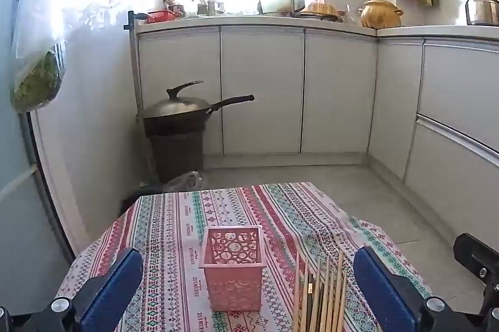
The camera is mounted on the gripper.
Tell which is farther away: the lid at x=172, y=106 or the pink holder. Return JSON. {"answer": "lid"}
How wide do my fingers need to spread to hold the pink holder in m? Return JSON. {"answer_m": 0.068}
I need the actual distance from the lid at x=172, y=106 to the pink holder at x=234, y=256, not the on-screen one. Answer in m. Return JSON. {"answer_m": 0.775}
